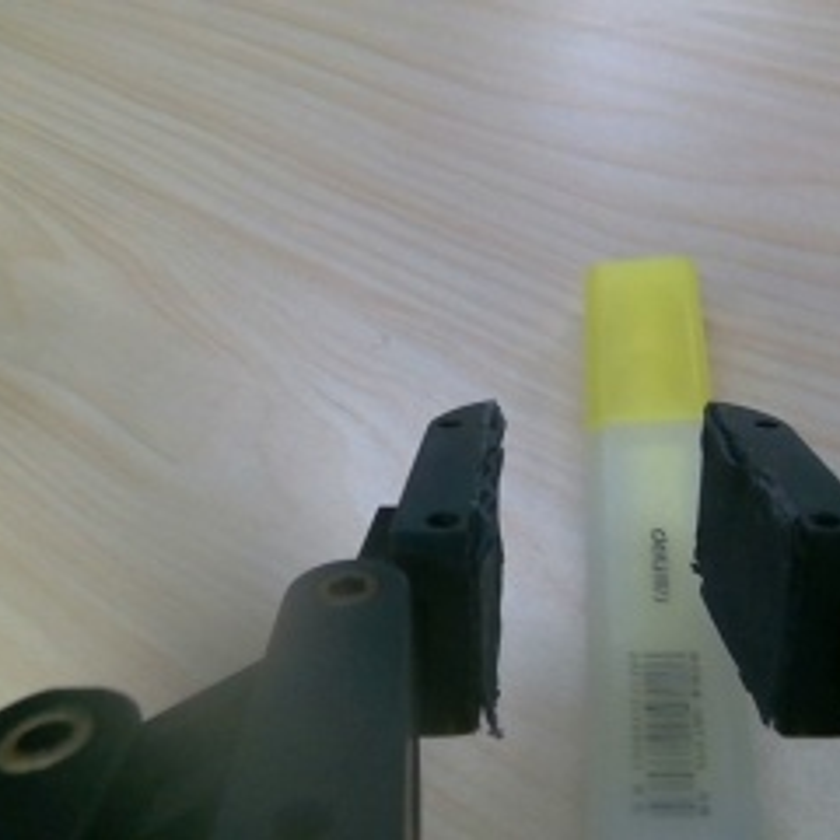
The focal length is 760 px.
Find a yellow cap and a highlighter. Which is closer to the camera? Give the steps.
Yellow cap: at (645, 330), depth ≈ 15.0 cm
Highlighter: at (673, 764), depth ≈ 10.9 cm
Depths: 10.9 < 15.0
Closer: highlighter
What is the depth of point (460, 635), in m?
0.074
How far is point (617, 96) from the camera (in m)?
0.214
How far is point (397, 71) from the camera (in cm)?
23.5
